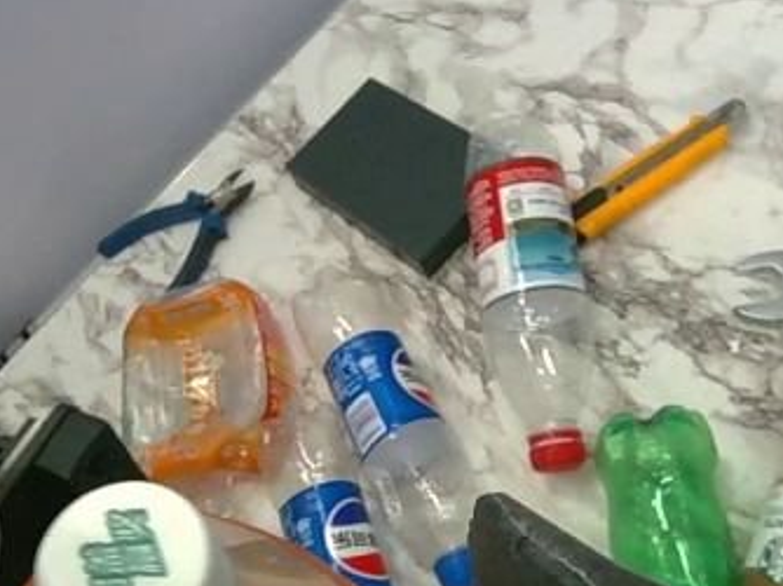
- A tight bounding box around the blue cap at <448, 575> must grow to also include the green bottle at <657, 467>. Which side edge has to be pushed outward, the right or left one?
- Right.
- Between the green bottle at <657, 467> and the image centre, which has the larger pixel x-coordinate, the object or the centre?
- The object.
